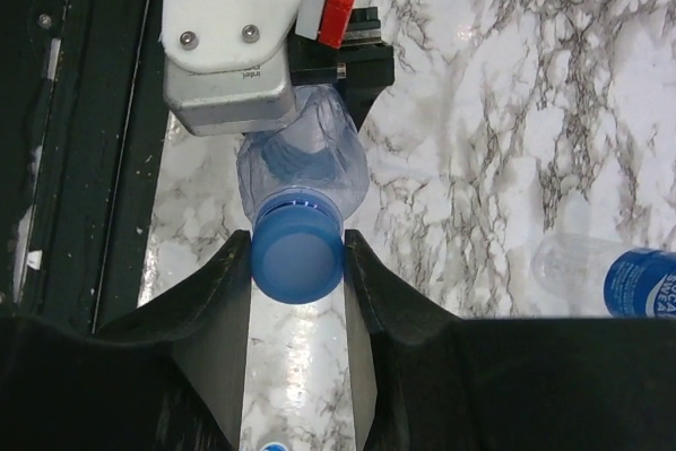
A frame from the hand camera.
If detections are sorted by top-left-origin y in ascending order, which comes first, the blue cap @ (297, 248) or the bottle @ (303, 171)? Format: JSON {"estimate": "the bottle"}
If you swept your eyes down from the top edge of the picture, which of the blue cap @ (297, 248) or the bottle @ (303, 171) would you come to first? Format: JSON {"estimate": "the bottle"}
Making a two-panel strip of the label @ (639, 287) and the blue cap @ (297, 248) arranged as they are in the photo, which panel goes on the right, the label @ (639, 287) or the blue cap @ (297, 248)? Format: JSON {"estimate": "the label"}
Suppose the label @ (639, 287) stays put and the blue cap @ (297, 248) is blown away from it. Would the blue cap @ (297, 248) drift to the right in the photo? Format: JSON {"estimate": "no"}
